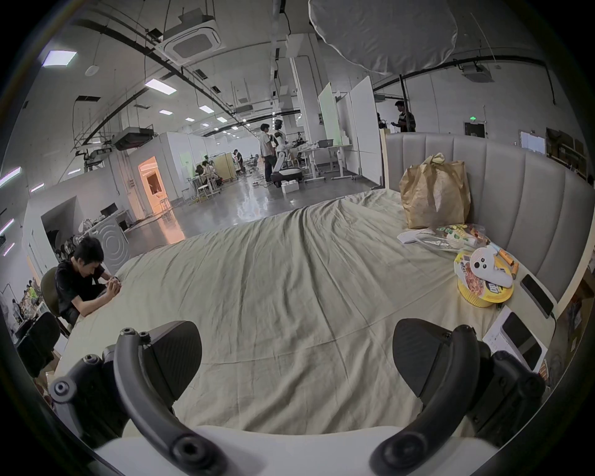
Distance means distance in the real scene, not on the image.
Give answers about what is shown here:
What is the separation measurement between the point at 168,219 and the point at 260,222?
16.157 ft

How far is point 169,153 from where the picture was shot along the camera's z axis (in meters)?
4.898

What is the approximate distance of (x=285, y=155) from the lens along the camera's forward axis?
12.168 ft

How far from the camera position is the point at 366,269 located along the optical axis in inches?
18.22

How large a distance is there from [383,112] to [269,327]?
30.250 ft

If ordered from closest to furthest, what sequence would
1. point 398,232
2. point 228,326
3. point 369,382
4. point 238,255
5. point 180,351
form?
1. point 180,351
2. point 369,382
3. point 228,326
4. point 398,232
5. point 238,255

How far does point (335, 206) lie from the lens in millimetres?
908

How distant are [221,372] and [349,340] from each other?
267 millimetres

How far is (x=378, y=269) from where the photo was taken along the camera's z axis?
448 mm

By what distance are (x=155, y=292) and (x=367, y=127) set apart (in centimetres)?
320.6

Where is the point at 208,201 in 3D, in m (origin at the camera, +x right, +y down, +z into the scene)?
(-2.649, -1.087, 4.706)

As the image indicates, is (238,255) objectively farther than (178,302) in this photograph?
Yes

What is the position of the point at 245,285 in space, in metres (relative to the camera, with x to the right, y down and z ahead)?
(-0.156, 0.141, 0.499)

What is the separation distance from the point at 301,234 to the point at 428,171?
21.34 inches

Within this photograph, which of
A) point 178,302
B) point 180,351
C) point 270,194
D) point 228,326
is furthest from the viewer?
point 270,194

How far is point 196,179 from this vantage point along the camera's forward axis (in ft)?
17.803

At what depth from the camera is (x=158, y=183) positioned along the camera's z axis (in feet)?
17.472

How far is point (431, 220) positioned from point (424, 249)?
0.130 metres

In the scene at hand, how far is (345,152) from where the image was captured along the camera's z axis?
12.243 feet

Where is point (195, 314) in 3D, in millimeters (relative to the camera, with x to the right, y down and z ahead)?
(-291, 215, 417)

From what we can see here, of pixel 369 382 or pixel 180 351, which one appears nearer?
pixel 180 351

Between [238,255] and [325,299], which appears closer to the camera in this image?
[325,299]

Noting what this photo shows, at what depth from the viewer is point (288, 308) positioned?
0.401 m
